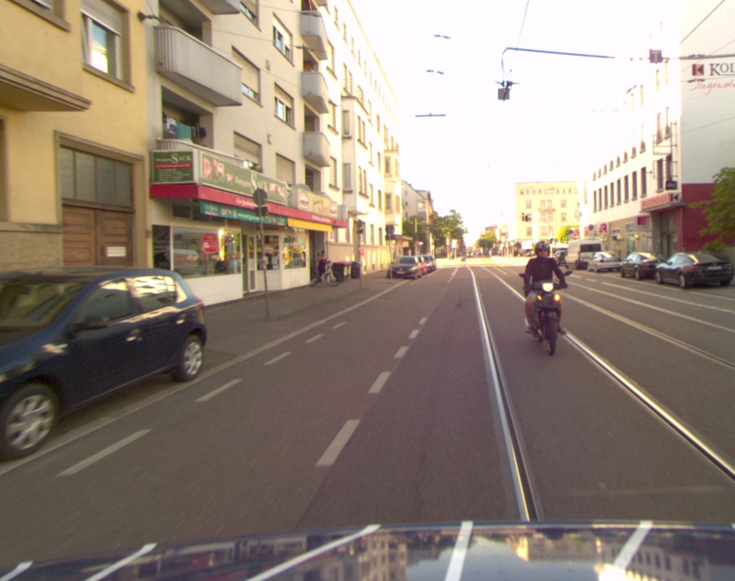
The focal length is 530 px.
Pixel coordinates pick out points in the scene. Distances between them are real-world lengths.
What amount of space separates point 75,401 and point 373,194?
123 feet

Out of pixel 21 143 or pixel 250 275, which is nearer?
pixel 21 143

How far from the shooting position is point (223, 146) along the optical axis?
17.0 m

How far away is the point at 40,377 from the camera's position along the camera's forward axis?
203 inches

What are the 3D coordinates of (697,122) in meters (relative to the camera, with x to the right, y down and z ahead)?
(19.28, -9.74, 27.23)

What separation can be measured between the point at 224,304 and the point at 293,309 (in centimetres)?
206

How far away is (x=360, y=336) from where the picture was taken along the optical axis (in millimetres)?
11609

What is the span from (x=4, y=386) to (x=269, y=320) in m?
9.15

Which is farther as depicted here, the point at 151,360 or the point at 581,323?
the point at 581,323

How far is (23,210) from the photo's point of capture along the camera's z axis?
395 inches

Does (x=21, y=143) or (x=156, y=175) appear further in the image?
(x=156, y=175)

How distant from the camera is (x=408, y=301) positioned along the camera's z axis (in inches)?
739

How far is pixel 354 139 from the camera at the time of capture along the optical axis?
3166 cm

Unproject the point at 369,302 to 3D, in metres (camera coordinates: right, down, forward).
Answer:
(0.30, 0.39, 19.43)

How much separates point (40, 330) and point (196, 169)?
8.49 m

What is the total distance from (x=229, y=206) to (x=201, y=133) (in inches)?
118

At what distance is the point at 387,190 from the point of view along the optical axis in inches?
1860

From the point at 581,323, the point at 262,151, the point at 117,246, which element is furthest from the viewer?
the point at 262,151

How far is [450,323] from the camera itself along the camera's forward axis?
486 inches

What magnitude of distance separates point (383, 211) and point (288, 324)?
32.6 m

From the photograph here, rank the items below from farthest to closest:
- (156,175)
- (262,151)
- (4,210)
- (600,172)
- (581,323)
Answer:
(600,172) → (262,151) → (156,175) → (581,323) → (4,210)

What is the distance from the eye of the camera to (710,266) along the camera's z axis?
18.2 metres

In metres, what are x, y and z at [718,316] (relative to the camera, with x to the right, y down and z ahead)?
(8.38, 0.65, 11.29)
